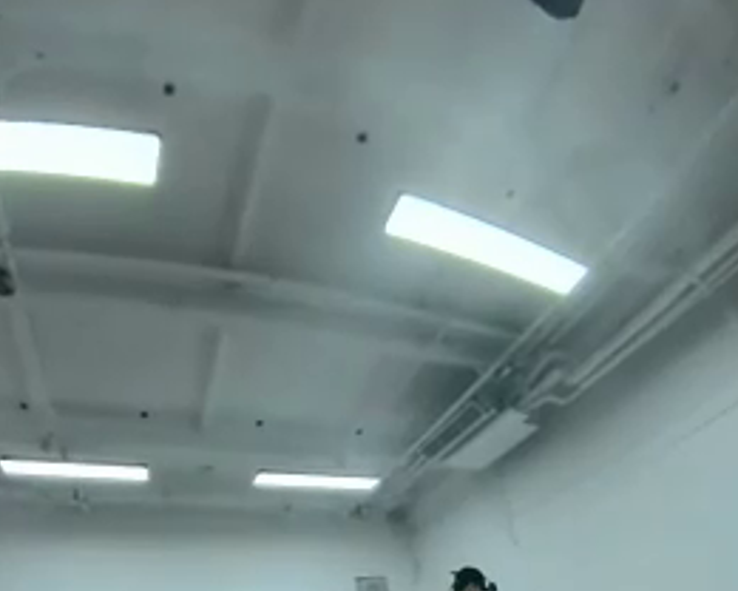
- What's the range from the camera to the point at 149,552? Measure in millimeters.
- 3501 mm
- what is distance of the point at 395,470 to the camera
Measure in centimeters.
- 407.7 cm
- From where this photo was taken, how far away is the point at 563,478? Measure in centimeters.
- 338.0 cm
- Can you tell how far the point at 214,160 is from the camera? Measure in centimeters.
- 247.1 cm
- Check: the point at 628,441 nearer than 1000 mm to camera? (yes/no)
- no
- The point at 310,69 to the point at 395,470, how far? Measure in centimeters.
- 344.8 cm
